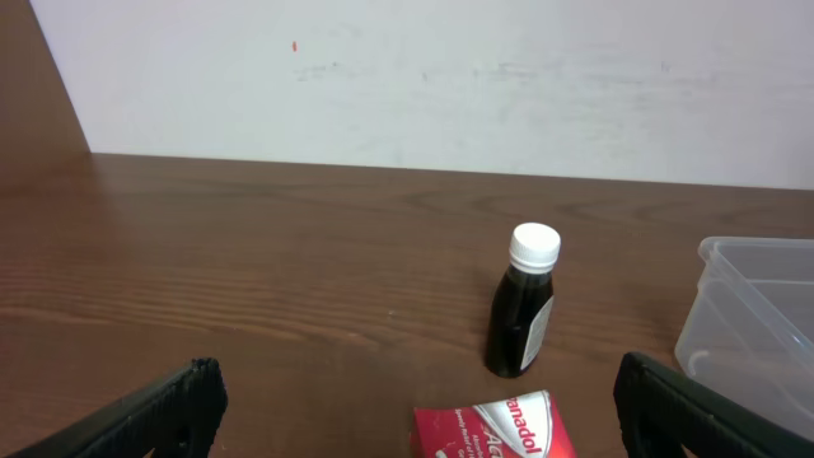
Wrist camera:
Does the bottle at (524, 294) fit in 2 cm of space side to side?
no
